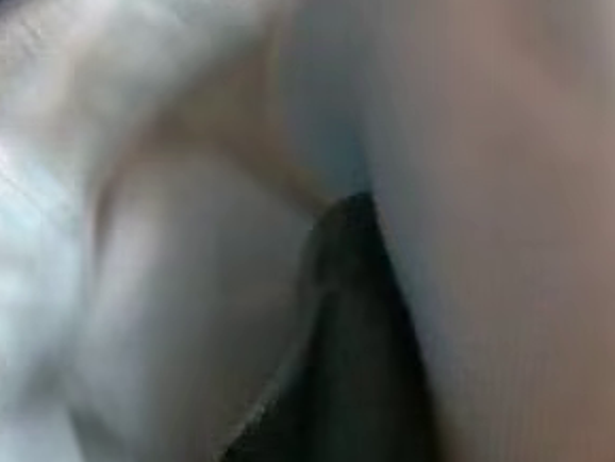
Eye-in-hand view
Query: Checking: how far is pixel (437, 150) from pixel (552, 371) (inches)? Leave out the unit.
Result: 0.7
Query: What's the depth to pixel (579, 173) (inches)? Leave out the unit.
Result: 2.4
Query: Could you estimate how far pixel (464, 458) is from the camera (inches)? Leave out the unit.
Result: 2.4
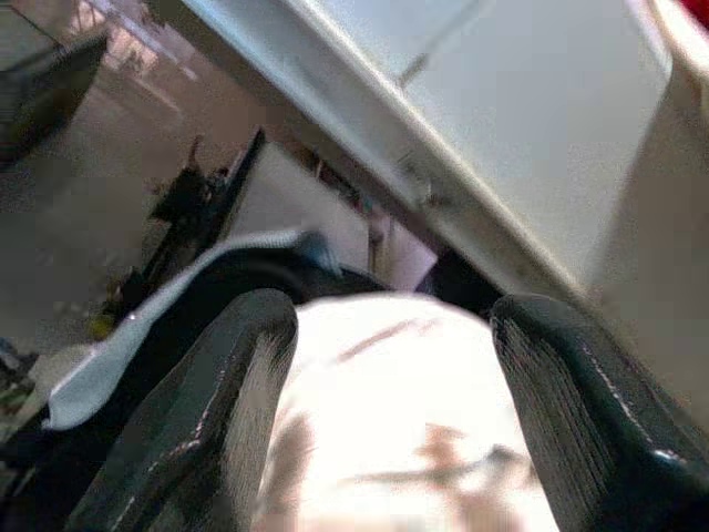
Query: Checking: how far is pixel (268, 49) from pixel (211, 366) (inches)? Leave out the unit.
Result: 11.2
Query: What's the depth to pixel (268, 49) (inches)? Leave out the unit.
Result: 11.8
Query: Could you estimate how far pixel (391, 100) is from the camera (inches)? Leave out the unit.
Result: 11.2
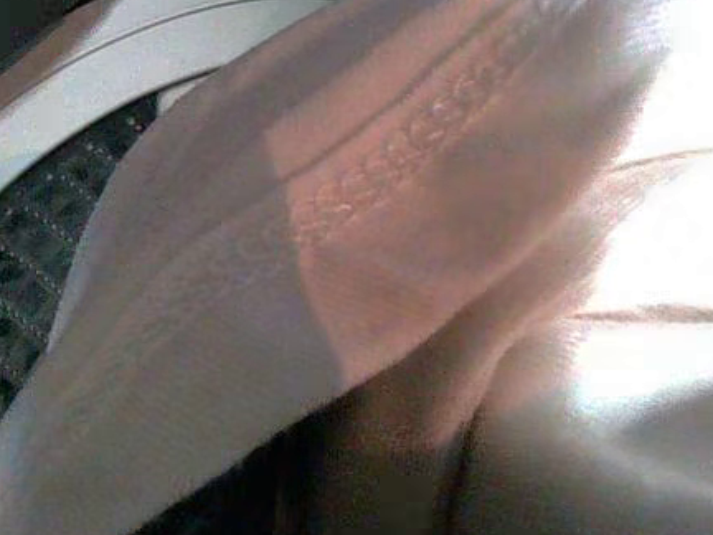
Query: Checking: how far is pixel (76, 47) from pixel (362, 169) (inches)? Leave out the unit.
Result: 13.3
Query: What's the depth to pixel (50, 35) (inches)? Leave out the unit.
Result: 13.0
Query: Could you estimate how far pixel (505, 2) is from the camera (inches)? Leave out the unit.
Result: 2.7
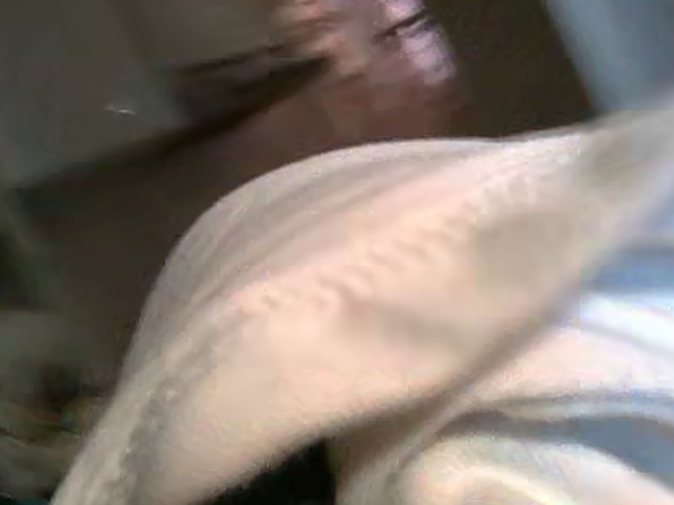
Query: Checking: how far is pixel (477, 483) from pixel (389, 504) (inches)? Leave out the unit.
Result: 0.4
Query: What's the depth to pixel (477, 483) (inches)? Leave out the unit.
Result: 2.6
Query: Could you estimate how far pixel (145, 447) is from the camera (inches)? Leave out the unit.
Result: 2.5
